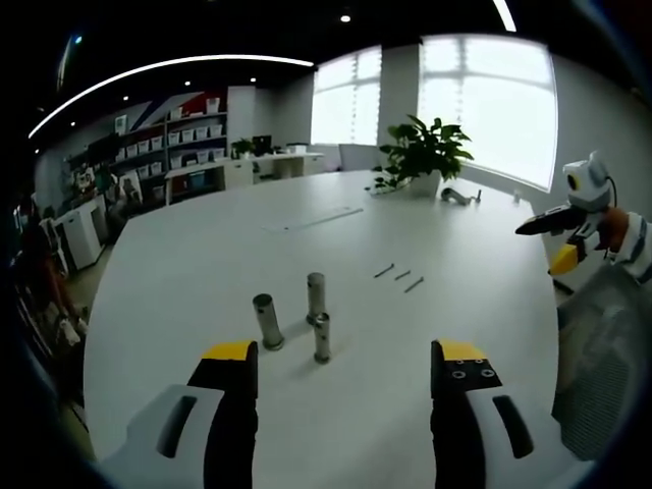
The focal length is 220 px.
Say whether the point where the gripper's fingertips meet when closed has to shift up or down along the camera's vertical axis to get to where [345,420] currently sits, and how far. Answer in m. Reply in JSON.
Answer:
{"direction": "down", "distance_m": 0.089}

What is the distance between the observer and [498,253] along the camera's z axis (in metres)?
0.430

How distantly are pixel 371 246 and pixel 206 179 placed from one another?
15.244 ft

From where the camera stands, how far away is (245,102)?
153.46 inches

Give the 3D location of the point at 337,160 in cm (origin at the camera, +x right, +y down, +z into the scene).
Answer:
(-4.9, -158.2, 359.3)

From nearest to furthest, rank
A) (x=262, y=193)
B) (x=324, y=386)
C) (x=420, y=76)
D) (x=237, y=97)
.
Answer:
1. (x=324, y=386)
2. (x=262, y=193)
3. (x=420, y=76)
4. (x=237, y=97)

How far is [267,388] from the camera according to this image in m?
0.165

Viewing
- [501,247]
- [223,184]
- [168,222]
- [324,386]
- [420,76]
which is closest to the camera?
[324,386]

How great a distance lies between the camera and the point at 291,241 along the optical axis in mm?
433

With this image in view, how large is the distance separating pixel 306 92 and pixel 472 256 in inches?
186.40

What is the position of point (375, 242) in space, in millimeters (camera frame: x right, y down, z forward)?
(73, -14, 445)

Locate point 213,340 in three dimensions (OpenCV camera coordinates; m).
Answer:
(-0.148, 0.106, 0.204)

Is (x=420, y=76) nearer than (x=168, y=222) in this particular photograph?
No

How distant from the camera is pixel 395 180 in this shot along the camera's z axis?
0.751 metres

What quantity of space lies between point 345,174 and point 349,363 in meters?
1.198

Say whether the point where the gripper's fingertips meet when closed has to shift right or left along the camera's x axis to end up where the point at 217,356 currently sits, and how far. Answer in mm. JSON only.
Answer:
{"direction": "left", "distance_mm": 63}

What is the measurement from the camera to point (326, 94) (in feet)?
10.765

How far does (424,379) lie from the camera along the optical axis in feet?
0.584

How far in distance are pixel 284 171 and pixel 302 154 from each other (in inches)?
23.24

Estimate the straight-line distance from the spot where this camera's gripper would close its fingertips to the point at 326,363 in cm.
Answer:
10.2

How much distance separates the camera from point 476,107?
1.666 meters

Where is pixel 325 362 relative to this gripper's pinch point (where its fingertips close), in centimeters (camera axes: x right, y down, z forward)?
(-1.9, 5.7, 8.4)

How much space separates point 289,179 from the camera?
1.050 metres

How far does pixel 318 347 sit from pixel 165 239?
1.648ft

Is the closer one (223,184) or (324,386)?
(324,386)

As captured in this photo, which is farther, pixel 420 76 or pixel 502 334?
pixel 420 76

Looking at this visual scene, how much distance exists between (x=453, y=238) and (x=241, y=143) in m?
3.170
